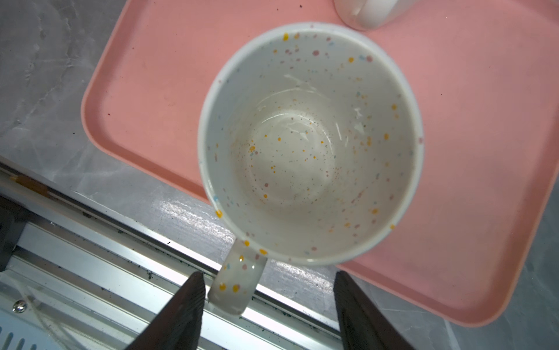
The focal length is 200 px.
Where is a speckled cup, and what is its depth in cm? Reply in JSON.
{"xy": [311, 130], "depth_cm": 16.0}
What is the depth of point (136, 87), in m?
0.170
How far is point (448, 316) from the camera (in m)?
0.160
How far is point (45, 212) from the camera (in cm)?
17.4
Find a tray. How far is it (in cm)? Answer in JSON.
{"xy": [474, 52], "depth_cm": 17.5}
